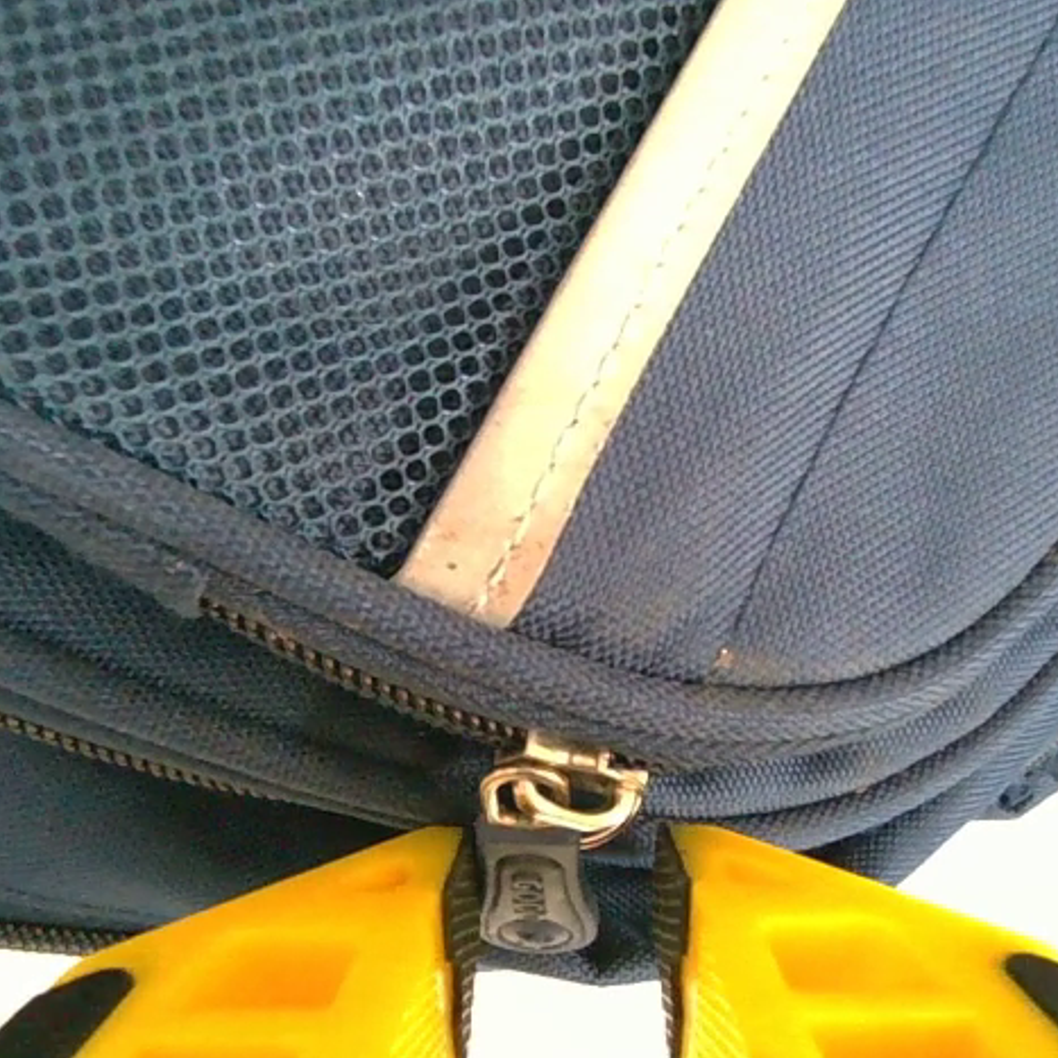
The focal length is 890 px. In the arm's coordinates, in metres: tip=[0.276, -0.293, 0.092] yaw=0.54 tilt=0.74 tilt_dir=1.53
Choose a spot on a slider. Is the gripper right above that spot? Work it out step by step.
Slider: pixel (558, 787)
Where the gripper would land: (570, 866)
Offset right in the picture ≈ -0.005 m
Offset up in the picture ≈ 0.010 m
Picture right, in the arm's axes = (cos(yaw), sin(yaw)) = (cos(0.54), sin(0.54)) = (0.858, 0.514)
Picture up, in the arm's axes = (-sin(yaw), cos(yaw)) = (-0.514, 0.858)
Move = offset right · picture right + offset up · picture up = -0.005 · (0.858, 0.514) + 0.010 · (-0.514, 0.858) = (-0.009, 0.006) m
Target = tip + move = (0.276, -0.293) + (-0.009, 0.006) = (0.267, -0.287) m
Length of the move = √((-0.009)² + 0.006²) = 0.011 m
Lined up (within 0.02 m)? 0.011 < 0.02, so yes
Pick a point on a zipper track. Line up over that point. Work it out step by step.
Zipper track: pixel (316, 655)
Where the gripper would land: (570, 866)
Offset right in the picture ≈ -0.027 m
Offset up in the picture ≈ 0.022 m
Picture right, in the arm's axes = (cos(yaw), sin(yaw)) = (cos(0.54), sin(0.54)) = (0.858, 0.514)
Picture up, in the arm's axes = (-sin(yaw), cos(yaw)) = (-0.514, 0.858)
Move = offset right · picture right + offset up · picture up = -0.027 · (0.858, 0.514) + 0.022 · (-0.514, 0.858) = (-0.034, 0.005) m
Target = tip + move = (0.276, -0.293) + (-0.034, 0.005) = (0.242, -0.288) m
Length of the move = √((-0.034)² + 0.005²) = 0.034 m
Lined up to begin with (within 0.02 m)? 0.034 ≥ 0.02, so no
